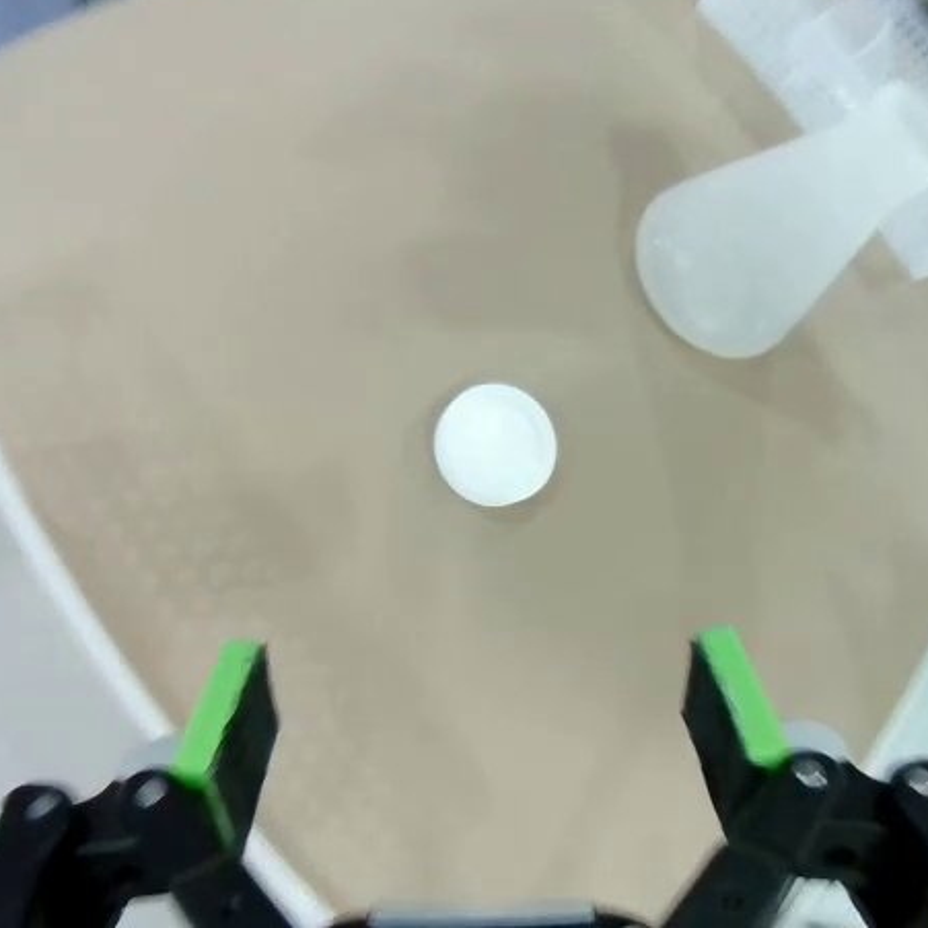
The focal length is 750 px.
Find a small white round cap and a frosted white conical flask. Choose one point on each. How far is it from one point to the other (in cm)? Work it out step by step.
Small white round cap: at (496, 445), depth ≈ 32.3 cm
Frosted white conical flask: at (770, 229), depth ≈ 32.3 cm
Gap across the image ≈ 16.5 cm
Depth gap = 32.3 - 32.3 = 0.0 cm
Total distance = √(gap across the image² + depth gap²) = √(16.5² + 0.0²) = 16.5 cm
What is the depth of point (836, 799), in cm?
8.8
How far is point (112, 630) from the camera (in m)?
0.25
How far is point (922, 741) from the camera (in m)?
0.57
